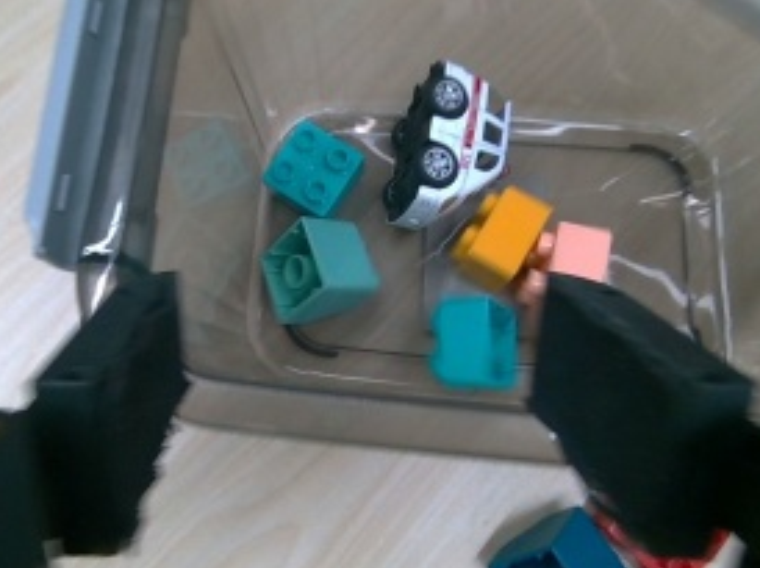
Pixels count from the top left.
1. Scanning the photo from the right edge inward, does the teal brick at column 323, row 278 show up earlier than the toy car at column 447, row 139?
No.
2. To get the toy car at column 447, row 139 sliding toward the teal brick at column 323, row 278, which side of it do I hit, left or right, camera view?
Right.
